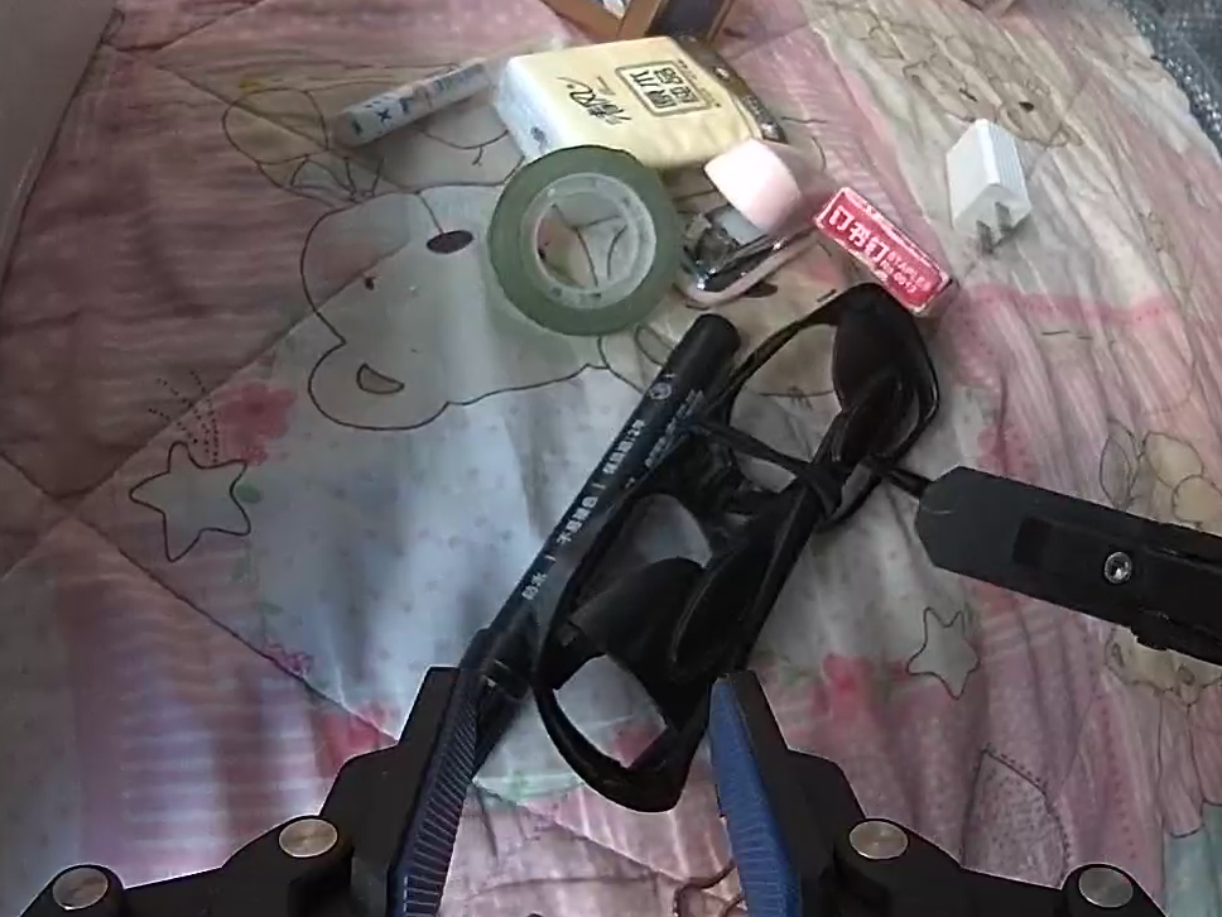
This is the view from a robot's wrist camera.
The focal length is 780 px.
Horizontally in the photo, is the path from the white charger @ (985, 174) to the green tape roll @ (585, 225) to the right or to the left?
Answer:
Left.
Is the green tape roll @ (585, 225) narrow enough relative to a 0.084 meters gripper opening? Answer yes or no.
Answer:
Yes.
